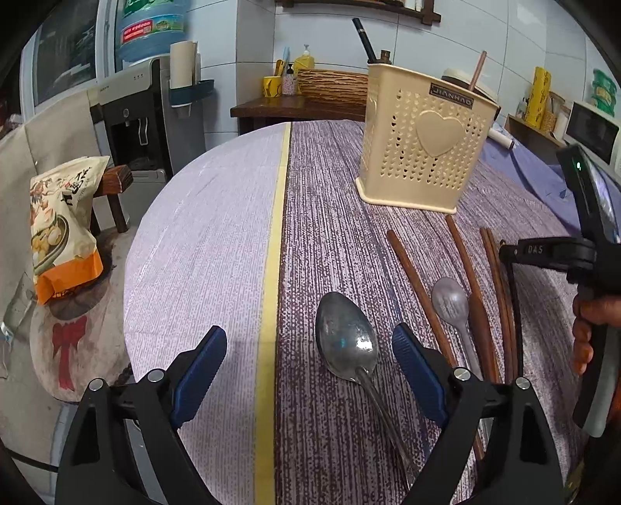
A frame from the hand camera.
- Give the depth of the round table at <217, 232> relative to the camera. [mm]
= 210
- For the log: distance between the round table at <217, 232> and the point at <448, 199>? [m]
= 0.263
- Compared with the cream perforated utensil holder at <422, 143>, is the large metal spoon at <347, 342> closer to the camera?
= yes
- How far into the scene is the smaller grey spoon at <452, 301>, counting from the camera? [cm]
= 15.2
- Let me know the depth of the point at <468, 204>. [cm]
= 28.6
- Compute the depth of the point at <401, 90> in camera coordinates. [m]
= 0.162
